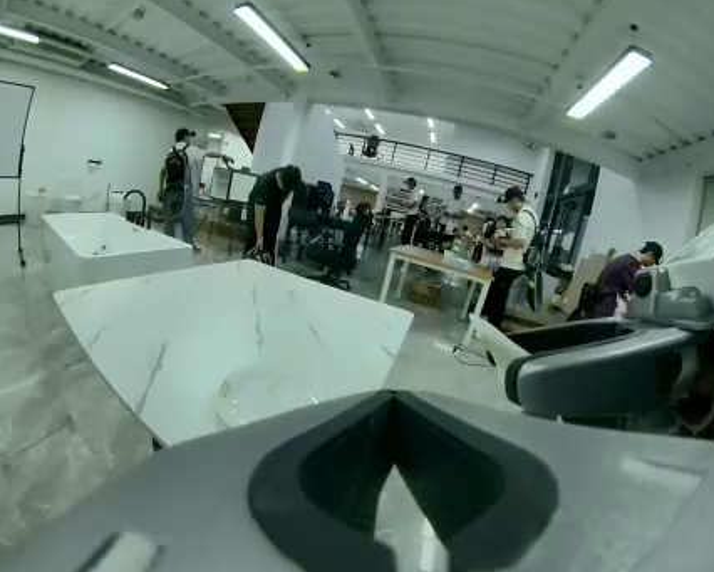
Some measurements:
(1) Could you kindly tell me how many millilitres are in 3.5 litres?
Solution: 3500 millilitres
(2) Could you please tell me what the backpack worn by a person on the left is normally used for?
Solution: It is used for carrying belongings on one's back.
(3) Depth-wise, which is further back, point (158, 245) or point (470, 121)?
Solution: Point (470, 121).
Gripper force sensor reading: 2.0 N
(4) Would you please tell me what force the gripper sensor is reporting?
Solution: 2.0 N
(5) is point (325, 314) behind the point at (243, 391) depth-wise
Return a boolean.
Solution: True
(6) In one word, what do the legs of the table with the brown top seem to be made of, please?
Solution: Wood
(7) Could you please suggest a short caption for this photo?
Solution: People working in a bright indoor workspace
